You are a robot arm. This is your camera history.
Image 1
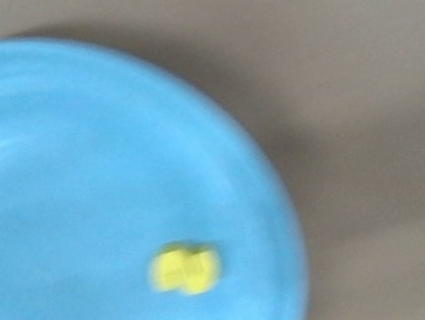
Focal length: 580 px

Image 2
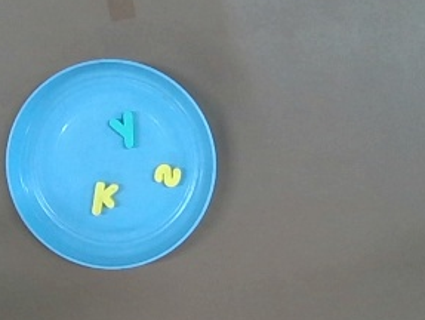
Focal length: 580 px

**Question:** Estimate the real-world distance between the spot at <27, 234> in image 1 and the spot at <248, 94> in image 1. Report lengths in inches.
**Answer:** 4.2

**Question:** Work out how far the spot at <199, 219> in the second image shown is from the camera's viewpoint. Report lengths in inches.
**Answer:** 21.4

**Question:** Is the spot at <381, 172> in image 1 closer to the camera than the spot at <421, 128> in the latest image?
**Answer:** yes

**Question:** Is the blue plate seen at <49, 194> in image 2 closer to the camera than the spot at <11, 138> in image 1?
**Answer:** no

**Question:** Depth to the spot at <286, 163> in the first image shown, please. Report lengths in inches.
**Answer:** 9.0

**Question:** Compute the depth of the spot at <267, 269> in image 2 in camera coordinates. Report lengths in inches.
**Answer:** 22.7

